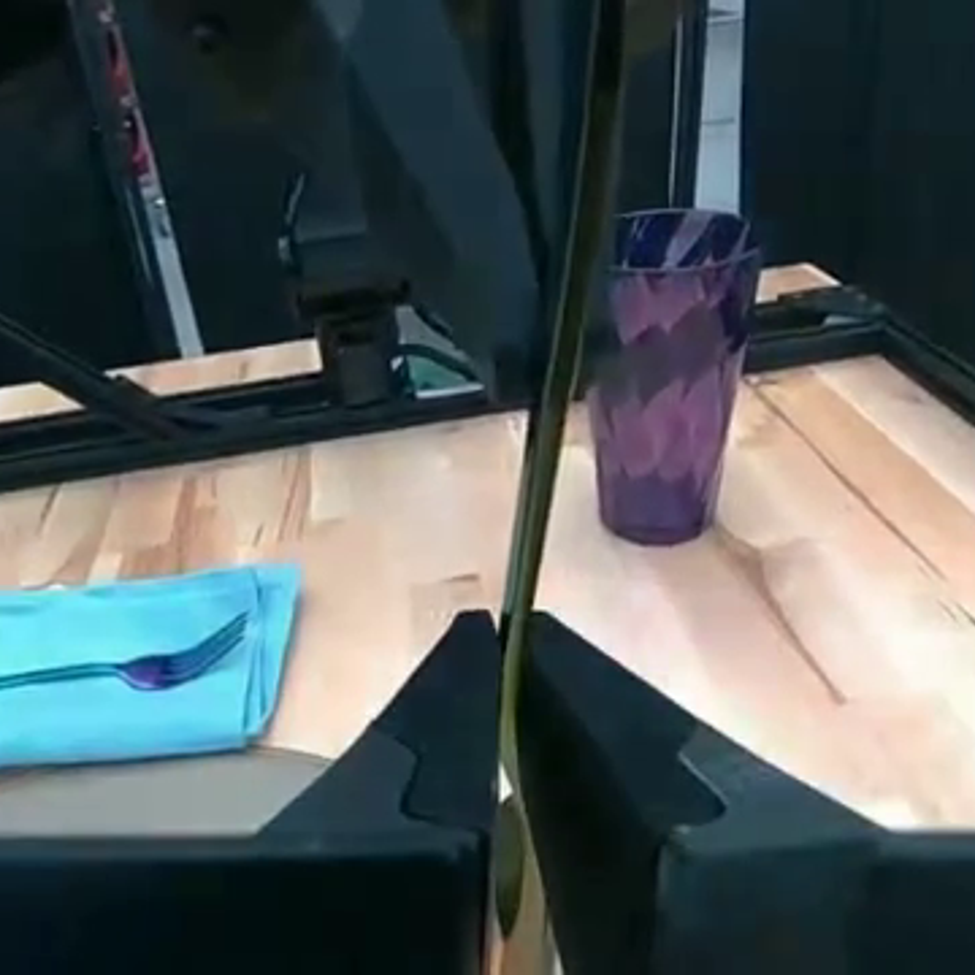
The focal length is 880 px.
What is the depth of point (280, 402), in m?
0.65
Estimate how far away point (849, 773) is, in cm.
33.9
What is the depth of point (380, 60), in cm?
8.8
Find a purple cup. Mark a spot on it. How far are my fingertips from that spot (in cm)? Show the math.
Where the fingertips would meet: at (498, 641), depth ≈ 10.9 cm
Purple cup: at (667, 380), depth ≈ 42.2 cm
Ahead = object depth - fingertip depth = 42.2 - 10.9 = 31.3 cm
Right of the fingertips ≈ 11.2 cm
Down from the fingertips ≈ -7.2 cm
Total distance = sqrt(ahead^2 + right^2 + down^2) = sqrt(31.3^2 + 11.2^2 + (-7.2)^2) = 34.0 cm
